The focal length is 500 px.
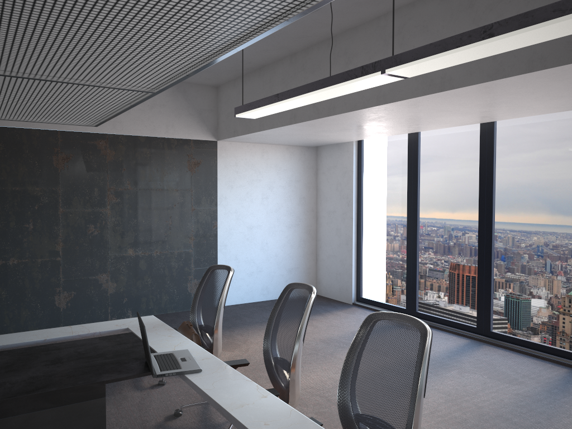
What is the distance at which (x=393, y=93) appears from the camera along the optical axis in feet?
14.4

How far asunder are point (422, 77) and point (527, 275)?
8.87ft

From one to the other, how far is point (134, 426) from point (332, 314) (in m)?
5.29

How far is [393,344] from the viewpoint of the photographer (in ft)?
7.20

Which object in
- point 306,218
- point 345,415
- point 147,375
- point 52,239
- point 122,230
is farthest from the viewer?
point 306,218

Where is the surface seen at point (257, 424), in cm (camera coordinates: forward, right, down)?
(209, -12, 88)

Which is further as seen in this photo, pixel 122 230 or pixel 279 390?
pixel 122 230

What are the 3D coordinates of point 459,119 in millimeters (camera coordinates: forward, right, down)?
(5377, 1883, -1028)

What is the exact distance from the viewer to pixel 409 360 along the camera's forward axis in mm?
2093

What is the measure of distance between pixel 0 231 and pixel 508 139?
609 cm

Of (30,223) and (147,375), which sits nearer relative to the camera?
(147,375)

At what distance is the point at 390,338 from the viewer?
222 cm

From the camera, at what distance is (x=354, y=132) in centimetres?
650

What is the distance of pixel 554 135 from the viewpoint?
5153 mm

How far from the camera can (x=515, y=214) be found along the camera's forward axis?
553cm

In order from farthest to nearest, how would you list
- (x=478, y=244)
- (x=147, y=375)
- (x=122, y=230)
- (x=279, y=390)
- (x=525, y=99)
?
(x=122, y=230), (x=478, y=244), (x=525, y=99), (x=279, y=390), (x=147, y=375)

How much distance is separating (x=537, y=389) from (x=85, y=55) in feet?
14.5

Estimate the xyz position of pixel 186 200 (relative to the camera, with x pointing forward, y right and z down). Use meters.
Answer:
(7.29, -1.47, -0.21)

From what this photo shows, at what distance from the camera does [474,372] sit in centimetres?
482

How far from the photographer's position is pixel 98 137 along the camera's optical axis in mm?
6601

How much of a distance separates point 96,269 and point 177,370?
4432mm

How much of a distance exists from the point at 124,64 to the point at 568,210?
15.1 feet

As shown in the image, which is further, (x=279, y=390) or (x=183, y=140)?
(x=183, y=140)
